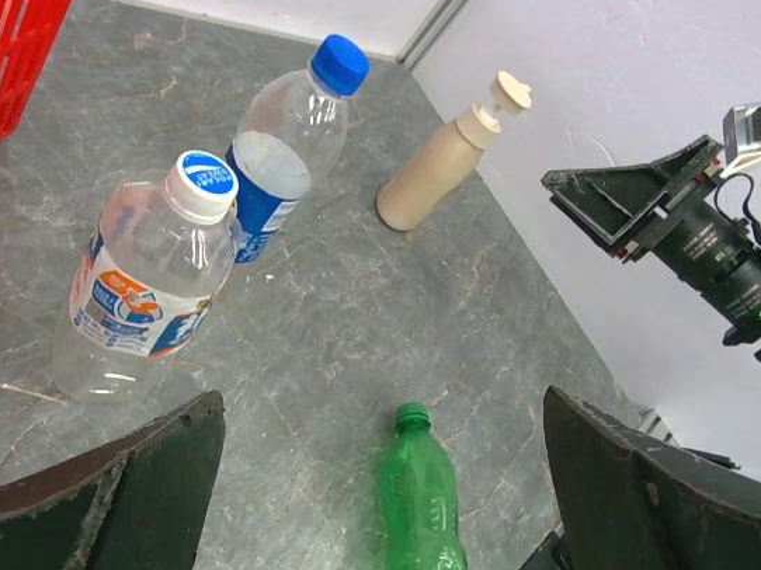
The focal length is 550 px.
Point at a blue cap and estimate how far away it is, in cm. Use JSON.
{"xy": [340, 59], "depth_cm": 30.1}
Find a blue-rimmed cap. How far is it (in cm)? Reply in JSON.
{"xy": [202, 180], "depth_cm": 24.7}
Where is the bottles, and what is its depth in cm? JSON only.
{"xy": [420, 501], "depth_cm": 42.5}
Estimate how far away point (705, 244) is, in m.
0.423
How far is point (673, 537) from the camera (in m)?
0.082
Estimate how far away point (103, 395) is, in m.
0.352
